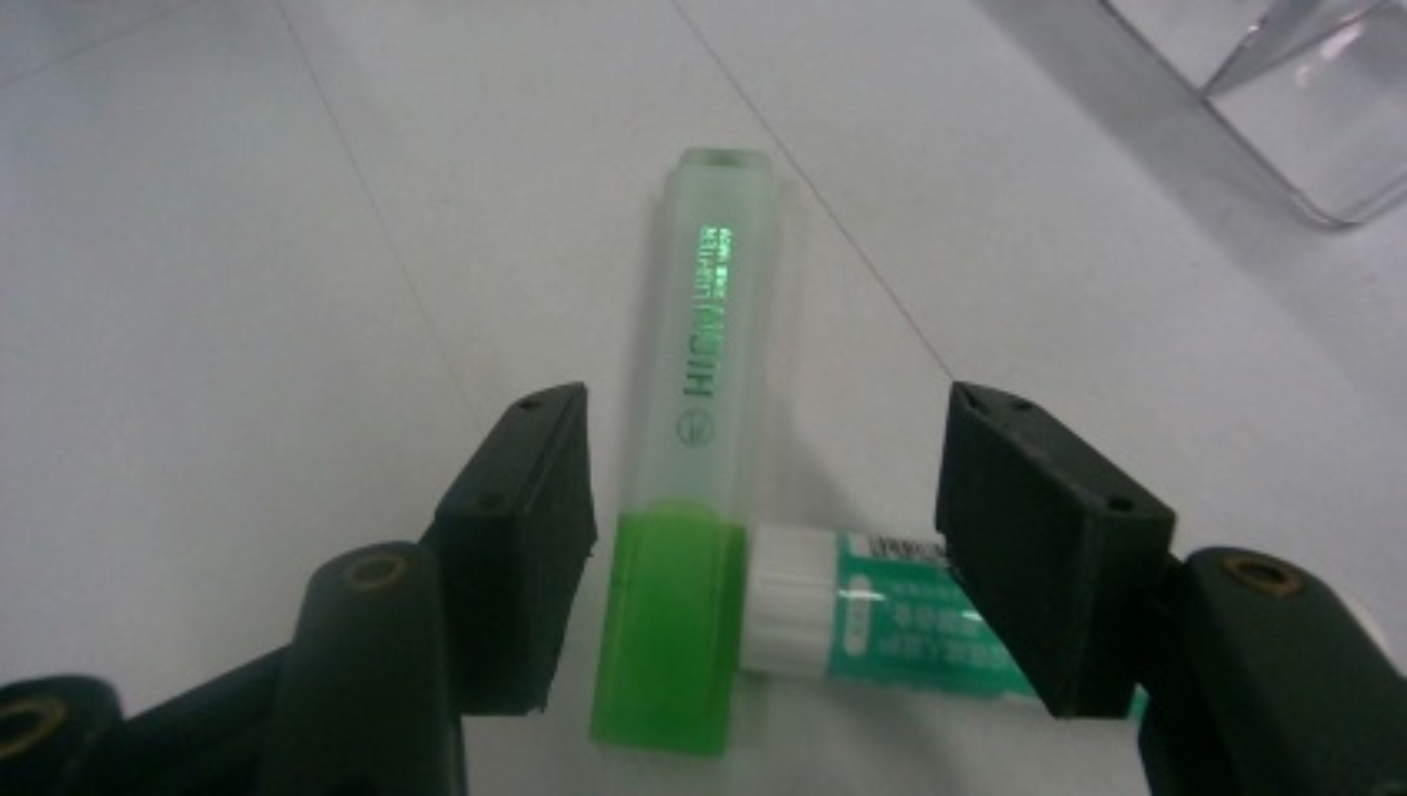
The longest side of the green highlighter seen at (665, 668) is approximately 11.6 cm.
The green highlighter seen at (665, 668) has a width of 2.1 cm.
